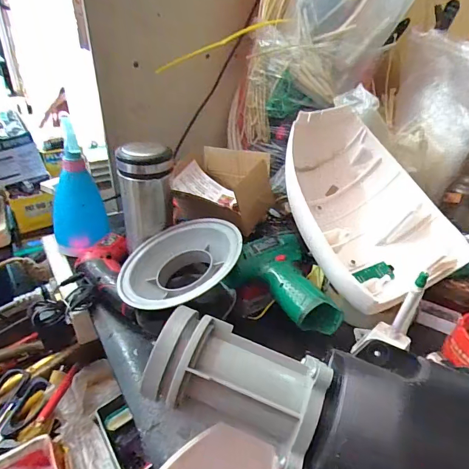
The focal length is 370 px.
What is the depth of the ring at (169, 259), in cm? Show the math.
Endpoints: (119, 296), (242, 235)
True size ≈ 17.0 cm
Size in the image = √((242 − 119)² + (296 − 235)²) = 137 px
Distance = focal length × true size ÷ size in the image = 370 × 17.0 ÷ 137 = 45.9 cm
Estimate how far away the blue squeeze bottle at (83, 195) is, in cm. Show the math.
Endpoints: (60, 117), (94, 244)
True size ≈ 19.3 cm
Size in the image = √((94 − 60)² + (244 − 117)²) = 131 px
Distance = focal length × true size ÷ size in the image = 370 × 19.3 ÷ 131 = 54.5 cm
